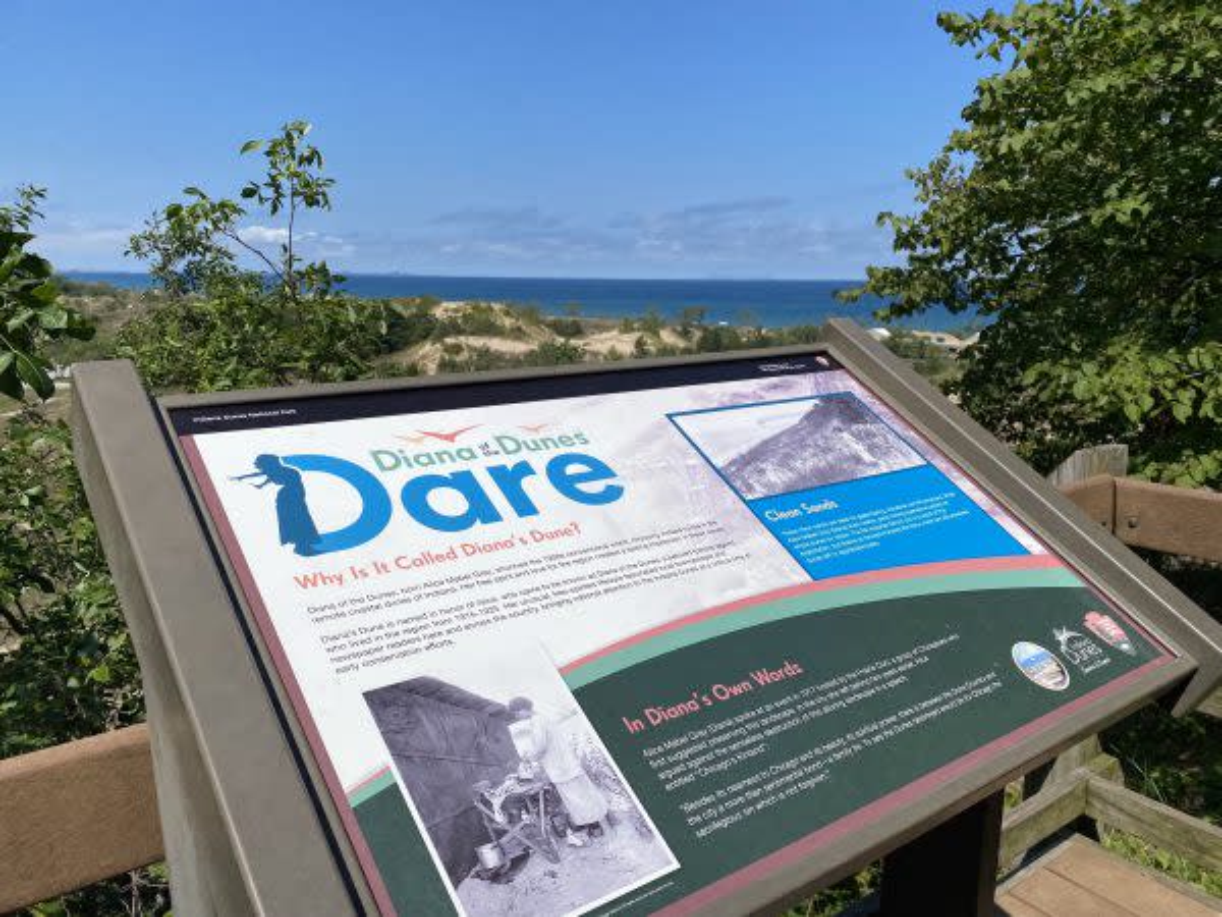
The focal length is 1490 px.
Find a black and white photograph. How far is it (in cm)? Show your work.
Position in the image: (797, 443)
Edge pixels: (671, 418), (923, 459)
Apparent size = √((923 - 671)² + (459 - 418)²) = 255 px
Real size ≈ 29.0 cm
Distance = focal length · real size / apparent size = 1490 · 29.0 / 255 = 169.5 cm
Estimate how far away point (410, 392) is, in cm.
149.6
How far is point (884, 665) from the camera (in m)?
1.440
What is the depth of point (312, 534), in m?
1.323
